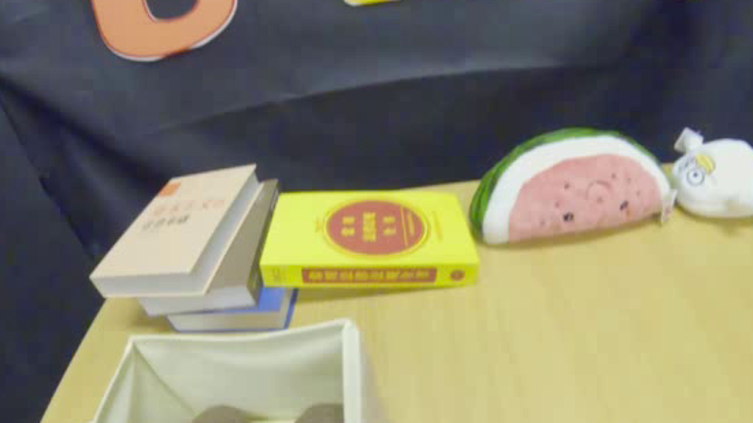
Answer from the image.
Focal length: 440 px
**Question:** From the image, estimate how long the yellow book really is. (Unit: inches)
**Answer:** 10.3

**Question:** Is the cream fabric storage box farther from the camera than the watermelon-slice plush, or is it the other way around?
**Answer:** watermelon-slice plush

**Question:** Which is nearer in depth, the round wooden table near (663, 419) or the yellow book?
**Answer:** round wooden table

